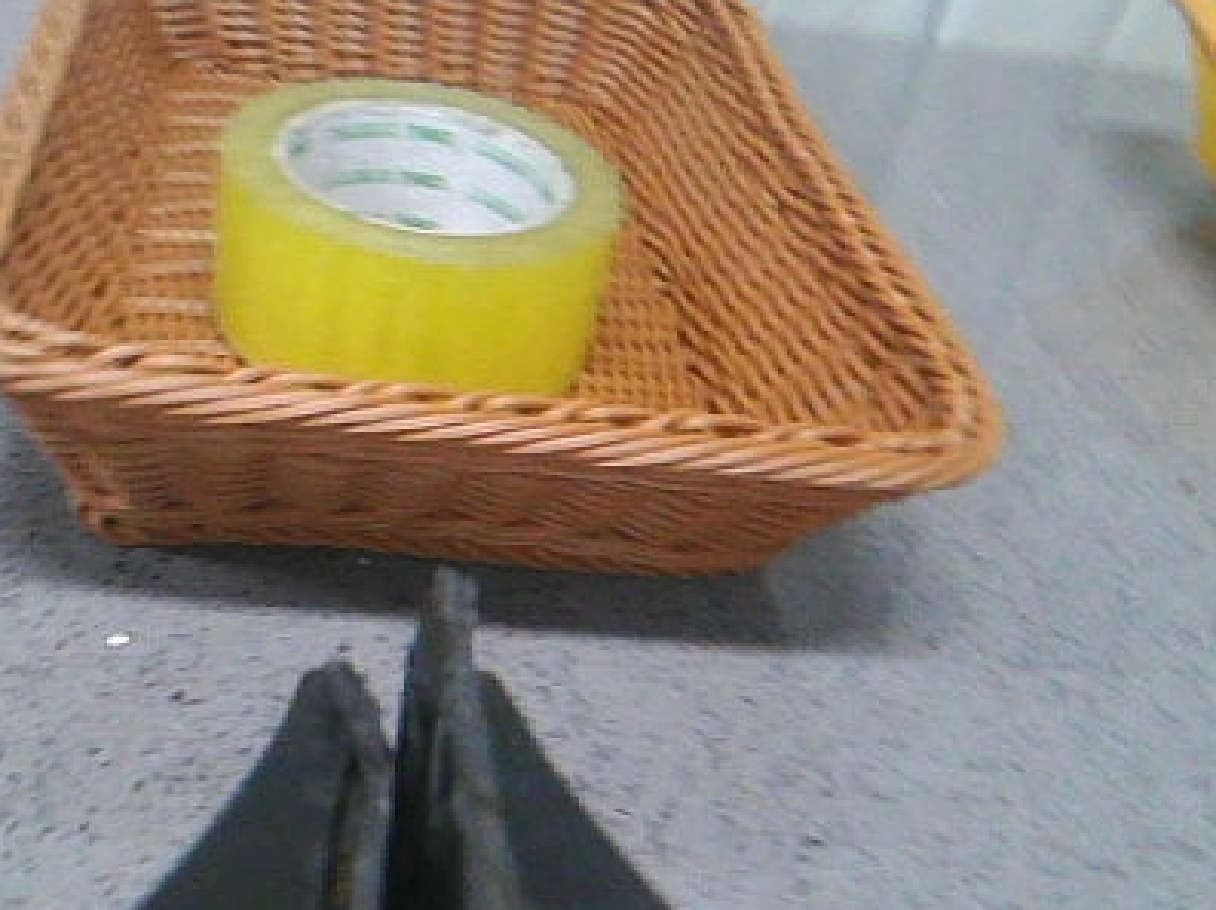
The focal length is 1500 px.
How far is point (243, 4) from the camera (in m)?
0.578
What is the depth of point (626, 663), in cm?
35.4
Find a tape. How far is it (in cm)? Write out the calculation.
Location: (356, 258)
Opposite edges: (217, 211), (610, 253)
Size in the image = √((610 - 217)² + (253 - 211)²) = 395 px
Real size ≈ 10.4 cm
Distance from the camera = focal length × real size / size in the image = 1500 × 10.4 / 395 = 39.5 cm
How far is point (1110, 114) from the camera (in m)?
0.738
